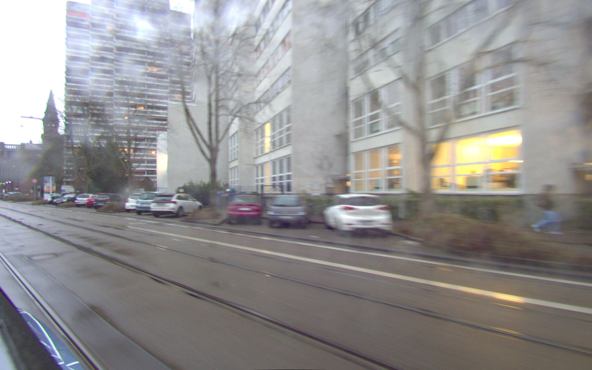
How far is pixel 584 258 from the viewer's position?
5992mm

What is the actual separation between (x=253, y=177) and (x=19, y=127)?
19.0 m

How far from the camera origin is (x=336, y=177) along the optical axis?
24305 mm

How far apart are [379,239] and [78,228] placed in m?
12.6

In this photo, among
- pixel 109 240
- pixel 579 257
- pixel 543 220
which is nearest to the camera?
pixel 579 257

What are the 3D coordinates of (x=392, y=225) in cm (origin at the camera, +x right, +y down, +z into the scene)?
(322, 129, 982)

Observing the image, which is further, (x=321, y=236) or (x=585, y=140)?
(x=585, y=140)

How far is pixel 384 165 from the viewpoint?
23727 millimetres

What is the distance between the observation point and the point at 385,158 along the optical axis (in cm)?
1923

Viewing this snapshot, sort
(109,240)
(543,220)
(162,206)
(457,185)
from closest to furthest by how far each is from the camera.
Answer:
(109,240) → (543,220) → (457,185) → (162,206)

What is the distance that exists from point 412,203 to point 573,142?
774cm

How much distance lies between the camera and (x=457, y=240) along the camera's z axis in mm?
7806

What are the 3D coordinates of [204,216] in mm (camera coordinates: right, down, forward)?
(-4706, 1728, 16603)

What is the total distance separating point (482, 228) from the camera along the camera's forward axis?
25.5 feet

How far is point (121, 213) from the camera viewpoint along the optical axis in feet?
78.4

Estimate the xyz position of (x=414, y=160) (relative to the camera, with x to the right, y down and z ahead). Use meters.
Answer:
(7.12, -1.33, 17.75)

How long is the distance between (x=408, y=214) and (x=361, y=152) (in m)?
7.34

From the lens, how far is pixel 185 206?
19.6m

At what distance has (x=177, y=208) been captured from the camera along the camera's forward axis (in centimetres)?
1859

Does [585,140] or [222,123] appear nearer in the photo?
[585,140]

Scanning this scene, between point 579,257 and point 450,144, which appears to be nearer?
point 579,257

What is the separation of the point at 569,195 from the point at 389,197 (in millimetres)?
8198

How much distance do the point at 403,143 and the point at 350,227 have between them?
9.47 m
